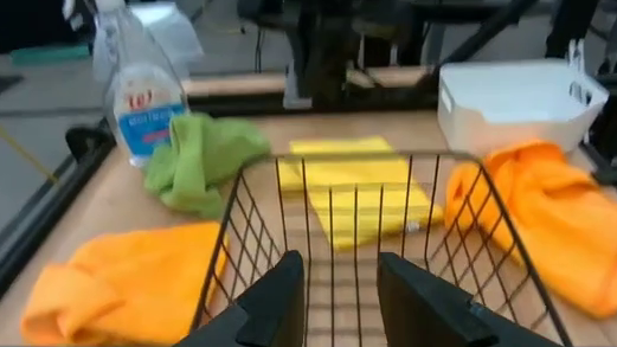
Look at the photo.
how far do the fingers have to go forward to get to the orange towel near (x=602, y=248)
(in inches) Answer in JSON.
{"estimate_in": 10.3}
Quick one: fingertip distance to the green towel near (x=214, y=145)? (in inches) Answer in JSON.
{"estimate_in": 16.5}
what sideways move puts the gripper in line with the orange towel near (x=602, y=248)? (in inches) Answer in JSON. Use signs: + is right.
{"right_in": 11.6}
